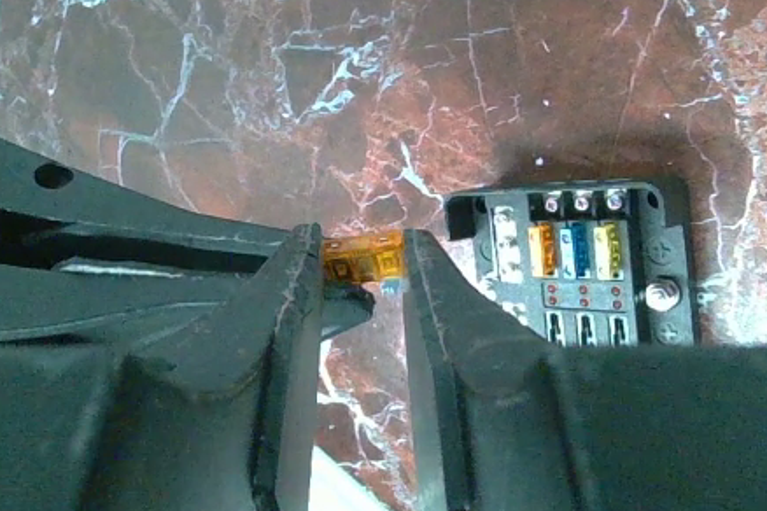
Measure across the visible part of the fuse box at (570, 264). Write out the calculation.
Real size ≈ 8.7 cm
Edge pixels: (475, 267), (690, 261)
Apparent size = √((690 − 475)² + (267 − 261)²) = 215 px
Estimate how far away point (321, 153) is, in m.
0.369
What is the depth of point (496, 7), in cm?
29.6
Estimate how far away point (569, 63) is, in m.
0.276
